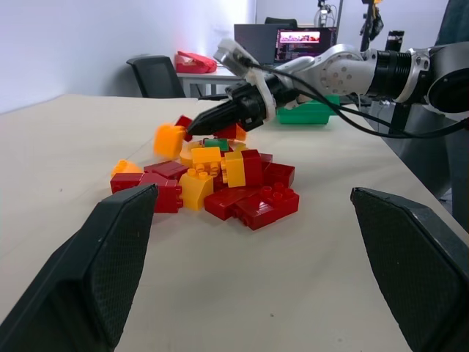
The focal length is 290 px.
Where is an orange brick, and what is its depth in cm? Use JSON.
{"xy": [170, 139], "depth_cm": 38.9}
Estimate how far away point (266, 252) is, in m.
0.247
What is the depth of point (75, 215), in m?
0.297
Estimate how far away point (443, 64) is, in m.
0.312
